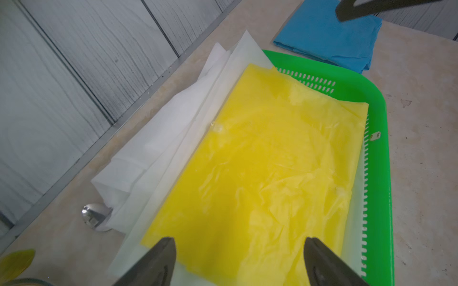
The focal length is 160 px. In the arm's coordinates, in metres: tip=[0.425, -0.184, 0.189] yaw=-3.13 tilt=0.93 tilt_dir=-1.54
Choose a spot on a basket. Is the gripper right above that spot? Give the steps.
Basket: at (334, 80)
Going straight down, the gripper lands at: (236, 240)
Gap right in the picture ≈ 0.174 m
Gap up in the picture ≈ 0.231 m
Picture right, in the arm's axes = (cos(yaw), sin(yaw)) = (cos(-3.13), sin(-3.13)) = (-1.000, -0.012)
Picture up, in the arm's axes = (-sin(yaw), cos(yaw)) = (0.012, -1.000)
Move = gap right × picture right + gap up × picture up = 0.174 × (-1.000, -0.012) + 0.231 × (0.012, -1.000) = (-0.171, -0.233) m
Goal = tip + move = (0.425, -0.184) + (-0.171, -0.233) = (0.254, -0.417) m
Length of the move = √((-0.171)² + (-0.233)²) = 0.289 m
Lined up (within 0.02 m)? 0.289 ≥ 0.02, so no
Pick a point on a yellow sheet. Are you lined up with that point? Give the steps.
Yellow sheet: at (261, 192)
Going straight down, the gripper lands at: (236, 240)
Gap right in the picture ≈ 0.028 m
Gap up in the picture ≈ 0.044 m
Picture right, in the arm's axes = (cos(yaw), sin(yaw)) = (cos(-3.13), sin(-3.13)) = (-1.000, -0.012)
Picture up, in the arm's axes = (-sin(yaw), cos(yaw)) = (0.012, -1.000)
Move = gap right × picture right + gap up × picture up = 0.028 × (-1.000, -0.012) + 0.044 × (0.012, -1.000) = (-0.027, -0.044) m
Goal = tip + move = (0.425, -0.184) + (-0.027, -0.044) = (0.398, -0.228) m
Length of the move = √((-0.027)² + (-0.044)²) = 0.052 m
Lined up (within 0.02 m)? 0.052 ≥ 0.02, so no
